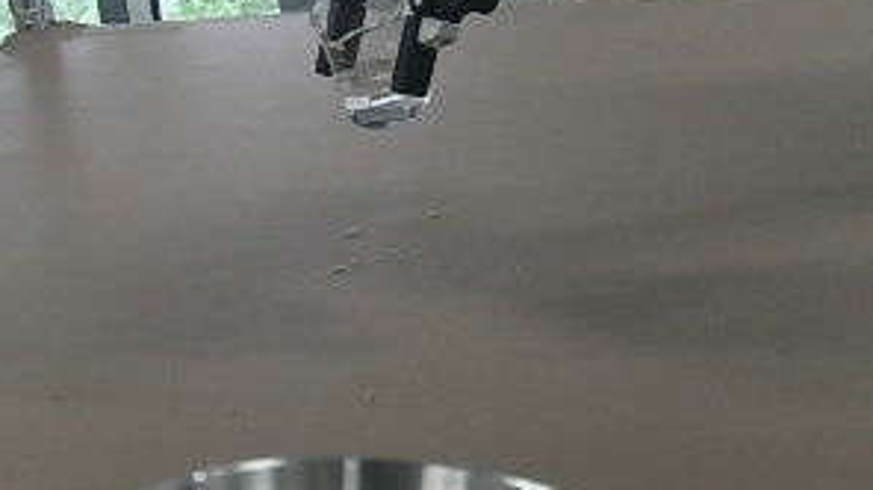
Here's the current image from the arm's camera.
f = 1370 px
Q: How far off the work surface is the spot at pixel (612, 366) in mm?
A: ~0 mm
